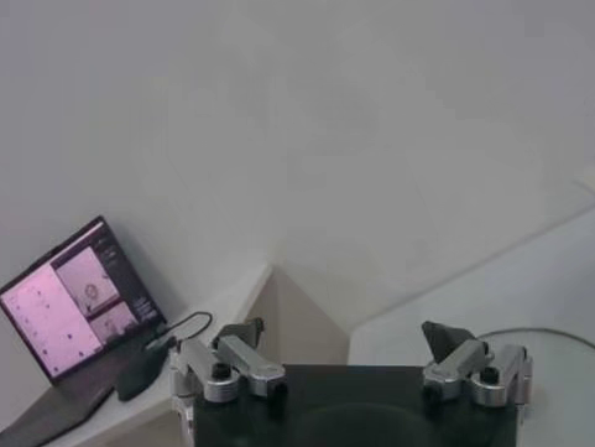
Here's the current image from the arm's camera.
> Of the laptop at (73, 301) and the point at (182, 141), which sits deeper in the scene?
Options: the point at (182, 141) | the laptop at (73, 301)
the laptop at (73, 301)
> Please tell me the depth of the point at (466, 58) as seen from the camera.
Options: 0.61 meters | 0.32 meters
0.61 meters
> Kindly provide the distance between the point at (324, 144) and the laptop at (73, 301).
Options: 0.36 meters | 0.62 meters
0.62 meters
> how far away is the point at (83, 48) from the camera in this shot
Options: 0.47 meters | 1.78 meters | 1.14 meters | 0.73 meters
0.73 meters
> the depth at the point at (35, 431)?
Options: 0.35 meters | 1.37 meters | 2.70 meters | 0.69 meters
0.69 meters
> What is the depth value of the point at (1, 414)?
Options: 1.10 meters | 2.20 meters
1.10 meters
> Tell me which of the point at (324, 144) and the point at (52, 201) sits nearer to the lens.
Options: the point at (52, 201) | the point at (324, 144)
the point at (324, 144)
